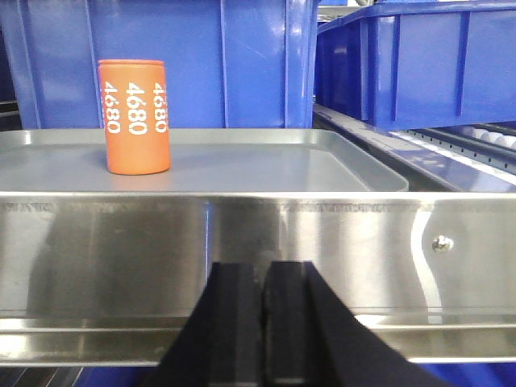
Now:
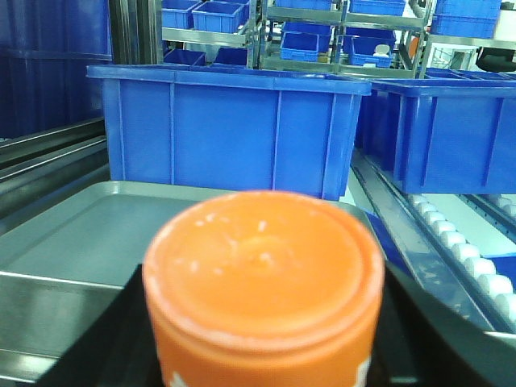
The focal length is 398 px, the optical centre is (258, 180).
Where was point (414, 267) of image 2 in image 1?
[407, 157]
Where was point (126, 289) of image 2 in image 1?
on the gripper
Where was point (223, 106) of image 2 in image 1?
[154, 23]
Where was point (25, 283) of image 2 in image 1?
out of view
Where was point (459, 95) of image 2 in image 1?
[423, 11]
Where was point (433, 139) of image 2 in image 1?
[400, 65]
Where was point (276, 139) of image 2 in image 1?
[223, 59]
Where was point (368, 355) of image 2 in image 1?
moved
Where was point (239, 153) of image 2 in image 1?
[181, 82]
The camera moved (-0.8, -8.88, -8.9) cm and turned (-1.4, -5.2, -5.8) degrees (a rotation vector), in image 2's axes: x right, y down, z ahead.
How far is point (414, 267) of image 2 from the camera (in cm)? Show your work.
Same point in image 1: (407, 157)
Lens distortion: small
Corrected for the turn = (407, 157) rotated by (1.4, 5.2, 5.8) degrees = (452, 164)
Disparity in y = 164 - 267 = -103 px
Pixels from centre = 164 - 180 = -16 px
Depth = (focal length * move down - pixels from centre * move ahead) / disparity = (398 * (-8.88) - (-16) * (-8.9)) / (-103) = (-3534.24 - 142.4) / (-103) = -3676.64 / (-103) = 35.7 cm
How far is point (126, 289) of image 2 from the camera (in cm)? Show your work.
Same point in image 1: it moves with the camera, so can't triangulate
Estimated depth ~ 10.5 cm
